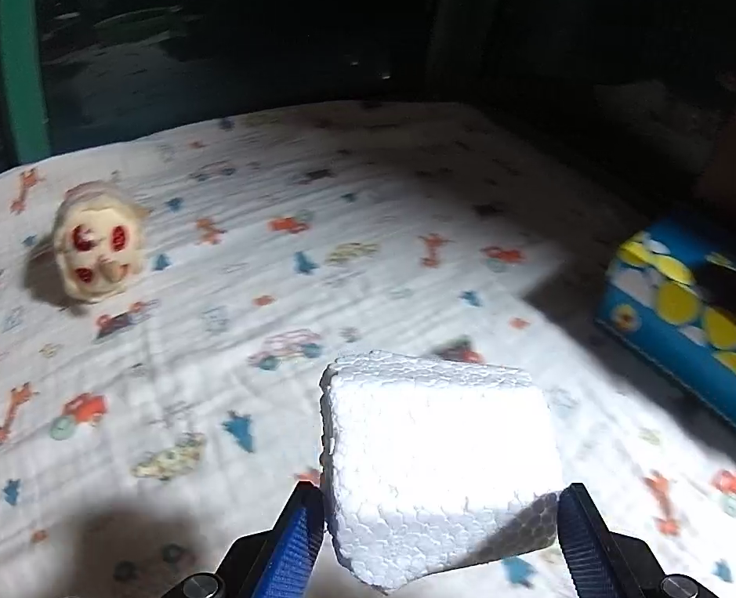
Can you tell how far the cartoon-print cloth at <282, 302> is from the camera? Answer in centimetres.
approx. 36.9 cm
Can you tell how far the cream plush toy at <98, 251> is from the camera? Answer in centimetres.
approx. 31.9 cm
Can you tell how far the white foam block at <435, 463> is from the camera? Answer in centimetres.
approx. 10.6 cm
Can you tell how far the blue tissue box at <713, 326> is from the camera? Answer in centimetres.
approx. 28.1 cm
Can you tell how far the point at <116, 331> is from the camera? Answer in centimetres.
approx. 33.4 cm
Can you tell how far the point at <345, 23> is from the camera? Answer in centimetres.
approx. 58.9 cm
